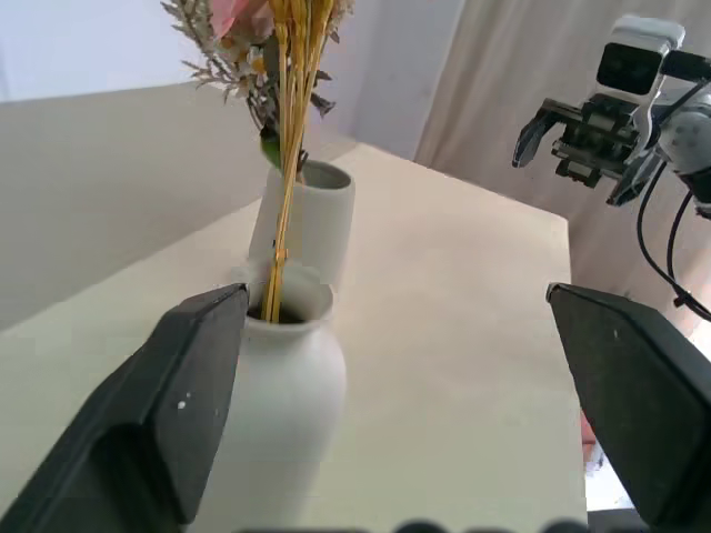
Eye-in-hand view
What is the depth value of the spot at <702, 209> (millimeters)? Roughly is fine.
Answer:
402 millimeters
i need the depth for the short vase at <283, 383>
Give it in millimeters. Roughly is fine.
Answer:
160 millimeters
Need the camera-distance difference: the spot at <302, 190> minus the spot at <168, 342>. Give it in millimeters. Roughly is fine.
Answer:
193 millimeters
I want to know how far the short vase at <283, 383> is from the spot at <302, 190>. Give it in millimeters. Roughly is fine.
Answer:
135 millimeters
